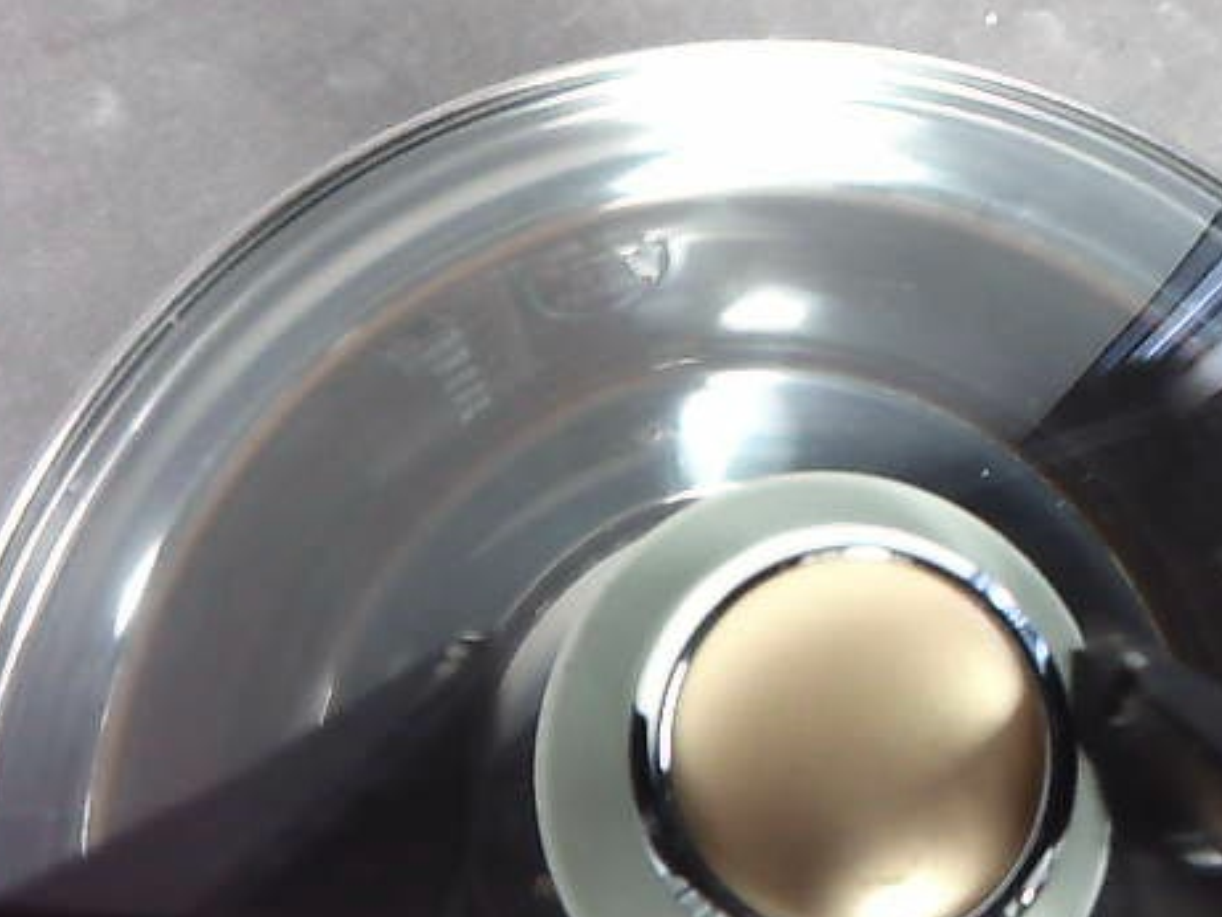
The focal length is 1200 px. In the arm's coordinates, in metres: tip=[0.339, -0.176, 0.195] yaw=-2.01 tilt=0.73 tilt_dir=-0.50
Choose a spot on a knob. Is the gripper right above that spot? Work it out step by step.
Knob: pixel (838, 761)
Going straight down, the gripper lands at: (787, 663)
Gap right in the picture ~ 0.005 m
Gap up in the picture ~ -0.012 m
Picture right, in the arm's axes = (cos(yaw), sin(yaw)) = (cos(-2.01), sin(-2.01)) = (-0.425, -0.905)
Picture up, in the arm's axes = (-sin(yaw), cos(yaw)) = (0.905, -0.425)
Move = gap right * picture right + gap up * picture up = 0.005 * (-0.425, -0.905) + (-0.012) * (0.905, -0.425) = (-0.013, 0.001) m
Target = tip + move = (0.339, -0.176) + (-0.013, 0.001) = (0.326, -0.175) m
Length of the move = sqrt((-0.013)**2 + 0.001**2) = 0.013 m
Lined up (within 0.02 m)? 0.013 < 0.02, so yes
